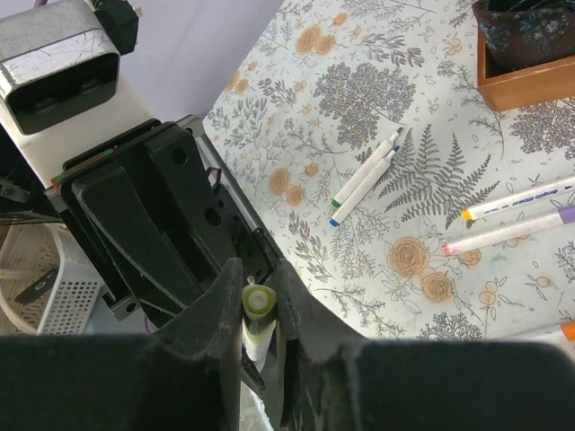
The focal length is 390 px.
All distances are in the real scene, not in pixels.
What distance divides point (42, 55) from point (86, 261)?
741 mm

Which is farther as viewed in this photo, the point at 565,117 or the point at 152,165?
the point at 565,117

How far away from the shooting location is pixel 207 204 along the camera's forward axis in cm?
18.2

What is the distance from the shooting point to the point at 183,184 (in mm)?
175

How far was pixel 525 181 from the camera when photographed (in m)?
0.343

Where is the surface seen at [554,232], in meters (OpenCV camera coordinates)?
(0.211, 0.013, 0.320)

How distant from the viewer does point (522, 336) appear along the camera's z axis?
310 millimetres

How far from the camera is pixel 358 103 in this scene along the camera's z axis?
485 mm

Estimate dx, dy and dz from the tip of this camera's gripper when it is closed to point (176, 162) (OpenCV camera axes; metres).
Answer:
(-0.040, -0.043, 0.026)

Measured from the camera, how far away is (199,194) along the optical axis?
180mm

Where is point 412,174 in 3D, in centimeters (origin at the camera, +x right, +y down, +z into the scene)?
(12.9, -4.2, 41.2)

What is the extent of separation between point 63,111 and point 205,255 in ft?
0.280

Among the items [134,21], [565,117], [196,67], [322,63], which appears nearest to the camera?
[134,21]

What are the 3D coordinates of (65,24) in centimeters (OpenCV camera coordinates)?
(-7.6, -6.5, 12.8)

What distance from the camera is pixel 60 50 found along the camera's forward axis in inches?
4.94

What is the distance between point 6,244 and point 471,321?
78.5cm

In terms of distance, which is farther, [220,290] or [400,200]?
[400,200]

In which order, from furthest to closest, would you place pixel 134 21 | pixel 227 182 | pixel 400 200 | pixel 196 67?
pixel 196 67 > pixel 227 182 > pixel 400 200 > pixel 134 21

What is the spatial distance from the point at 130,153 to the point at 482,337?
1.018 ft

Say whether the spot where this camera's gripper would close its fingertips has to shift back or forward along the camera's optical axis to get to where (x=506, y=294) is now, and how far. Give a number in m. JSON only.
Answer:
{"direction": "forward", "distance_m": 0.180}

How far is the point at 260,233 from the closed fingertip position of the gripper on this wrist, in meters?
0.386

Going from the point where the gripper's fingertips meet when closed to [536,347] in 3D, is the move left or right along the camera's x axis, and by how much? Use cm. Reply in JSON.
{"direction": "right", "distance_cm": 3.2}

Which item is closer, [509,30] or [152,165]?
[152,165]

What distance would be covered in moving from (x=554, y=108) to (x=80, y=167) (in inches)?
14.56

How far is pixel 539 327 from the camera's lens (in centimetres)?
30.9

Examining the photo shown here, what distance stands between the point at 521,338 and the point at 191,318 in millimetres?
311

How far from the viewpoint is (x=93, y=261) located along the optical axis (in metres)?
0.190
